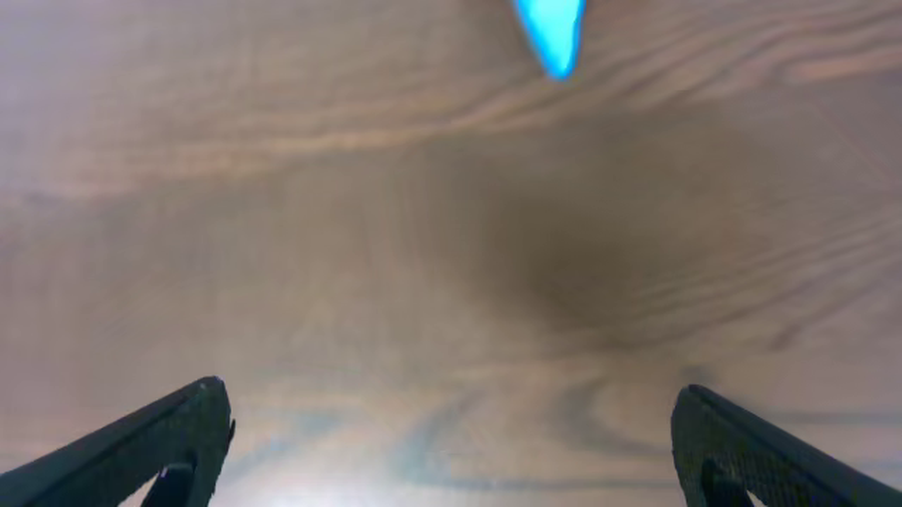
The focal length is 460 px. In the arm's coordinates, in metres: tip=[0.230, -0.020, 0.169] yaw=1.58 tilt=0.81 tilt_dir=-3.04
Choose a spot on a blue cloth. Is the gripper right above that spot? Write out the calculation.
Blue cloth: pixel (546, 33)
Where the gripper would land: (478, 428)
Gap right in the image ≈ 0.053 m
Gap up in the image ≈ 0.266 m
Image right, in the arm's axes = (cos(yaw), sin(yaw)) = (cos(1.58), sin(1.58)) = (-0.009, 1.000)
Image up, in the arm's axes = (-sin(yaw), cos(yaw)) = (-1.000, -0.009)
Move = gap right × image right + gap up × image up = 0.053 × (-0.009, 1.000) + 0.266 × (-1.000, -0.009) = (-0.266, 0.051) m
Goal = tip + move = (0.230, -0.020) + (-0.266, 0.051) = (-0.036, 0.031) m
Length of the move = √((-0.266)² + 0.051²) = 0.271 m
Lined up (within 0.02 m)? 0.271 ≥ 0.02, so no
